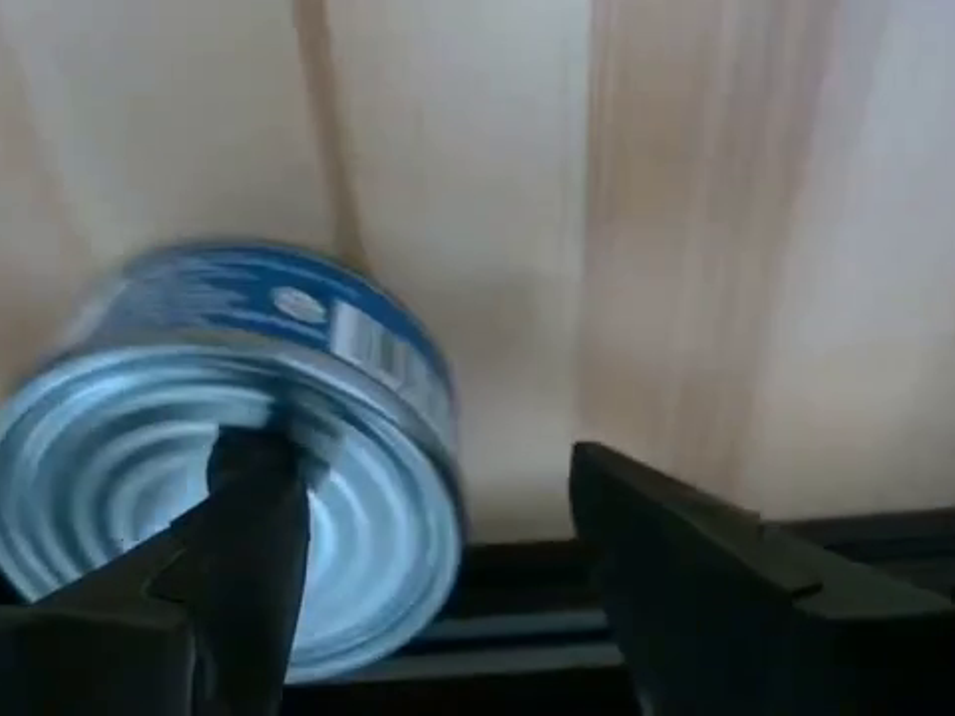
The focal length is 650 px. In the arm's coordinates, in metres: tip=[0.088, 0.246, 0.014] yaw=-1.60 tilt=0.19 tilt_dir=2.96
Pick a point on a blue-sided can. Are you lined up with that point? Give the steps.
Blue-sided can: at (233, 331)
Going straight down, the gripper lands at: (450, 471)
Gap right in the image ~ -0.033 m
Gap up in the image ~ 0.029 m
Image right, in the arm's axes = (cos(yaw), sin(yaw)) = (cos(-1.60), sin(-1.60)) = (-0.029, -1.000)
Image up, in the arm's axes = (-sin(yaw), cos(yaw)) = (1.000, -0.029)
Move = gap right * image right + gap up * image up = -0.033 * (-0.029, -1.000) + 0.029 * (1.000, -0.029) = (0.030, 0.032) m
New position = tip + move = (0.088, 0.246) + (0.030, 0.032) = (0.118, 0.278) m
Distance to move = sqrt(0.030**2 + 0.032**2) = 0.044 m
Lined up (within 0.02 m)? 0.044 >= 0.02, so no
